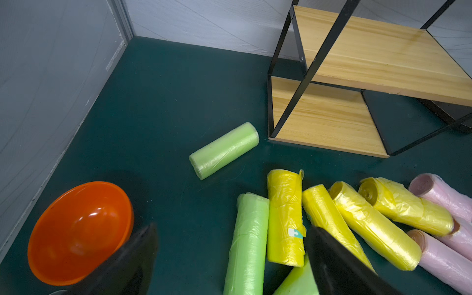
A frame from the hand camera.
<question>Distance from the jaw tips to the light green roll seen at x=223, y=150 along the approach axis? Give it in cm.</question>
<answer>20.4 cm</answer>
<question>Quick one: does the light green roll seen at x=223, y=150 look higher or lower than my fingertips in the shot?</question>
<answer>higher</answer>
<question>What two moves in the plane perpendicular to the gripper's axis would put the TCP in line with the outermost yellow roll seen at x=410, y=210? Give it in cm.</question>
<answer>30.4 cm to the right, then 13.7 cm down</answer>
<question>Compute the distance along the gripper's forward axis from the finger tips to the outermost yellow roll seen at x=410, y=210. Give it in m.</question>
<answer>0.141 m</answer>
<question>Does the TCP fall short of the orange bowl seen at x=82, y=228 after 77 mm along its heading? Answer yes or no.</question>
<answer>yes</answer>
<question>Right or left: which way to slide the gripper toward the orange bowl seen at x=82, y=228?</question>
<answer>left</answer>
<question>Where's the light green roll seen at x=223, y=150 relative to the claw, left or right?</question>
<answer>left</answer>
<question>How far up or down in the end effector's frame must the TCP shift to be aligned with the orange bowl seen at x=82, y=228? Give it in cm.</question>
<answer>12.3 cm down</answer>
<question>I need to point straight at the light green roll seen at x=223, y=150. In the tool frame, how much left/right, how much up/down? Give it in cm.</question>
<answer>1.9 cm to the left, then 6.0 cm down</answer>
